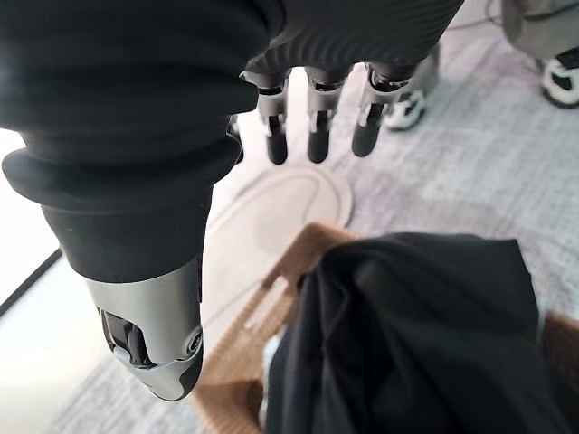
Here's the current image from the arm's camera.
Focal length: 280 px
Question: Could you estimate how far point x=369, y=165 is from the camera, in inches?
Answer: 30.0 in

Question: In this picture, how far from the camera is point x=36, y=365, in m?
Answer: 1.066 m

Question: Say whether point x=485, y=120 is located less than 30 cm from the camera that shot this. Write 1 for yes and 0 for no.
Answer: 0

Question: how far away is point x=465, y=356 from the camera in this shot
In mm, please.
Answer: 203 mm

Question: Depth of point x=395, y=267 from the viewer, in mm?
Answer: 242 mm

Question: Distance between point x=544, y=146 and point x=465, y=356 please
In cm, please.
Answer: 56.7 cm

